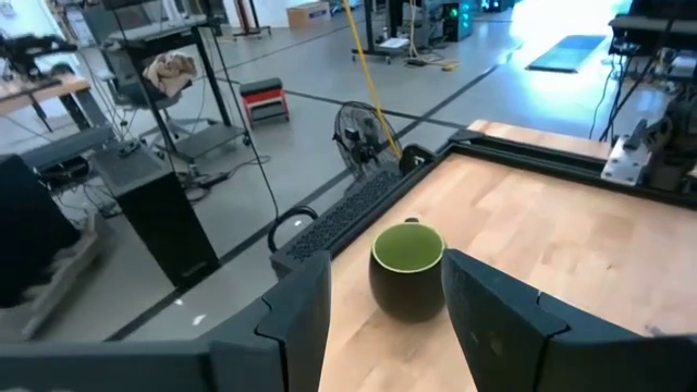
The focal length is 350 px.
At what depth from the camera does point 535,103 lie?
3110 millimetres

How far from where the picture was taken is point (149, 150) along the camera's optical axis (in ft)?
5.84

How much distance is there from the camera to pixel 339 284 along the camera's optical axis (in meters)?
0.52

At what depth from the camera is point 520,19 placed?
5549mm

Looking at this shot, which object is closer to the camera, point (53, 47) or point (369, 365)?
point (369, 365)

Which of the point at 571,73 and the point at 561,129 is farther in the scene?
the point at 571,73

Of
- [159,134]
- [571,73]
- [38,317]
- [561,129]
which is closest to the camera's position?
[38,317]

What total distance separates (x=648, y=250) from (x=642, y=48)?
0.85m

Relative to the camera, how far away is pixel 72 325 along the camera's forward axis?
1.66 meters

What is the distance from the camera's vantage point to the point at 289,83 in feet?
14.09

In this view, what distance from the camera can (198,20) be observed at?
234.1 centimetres

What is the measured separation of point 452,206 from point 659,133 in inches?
13.06

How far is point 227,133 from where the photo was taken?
119.49 inches

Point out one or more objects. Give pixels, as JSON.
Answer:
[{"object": "dark green mug", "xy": [406, 270]}]

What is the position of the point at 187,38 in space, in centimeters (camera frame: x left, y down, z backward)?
(117.8, -115.9, -252.0)

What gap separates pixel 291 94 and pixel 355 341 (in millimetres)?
3866

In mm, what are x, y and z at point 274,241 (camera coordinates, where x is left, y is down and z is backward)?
(401, 219, -1852)

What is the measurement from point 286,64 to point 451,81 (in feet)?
7.84
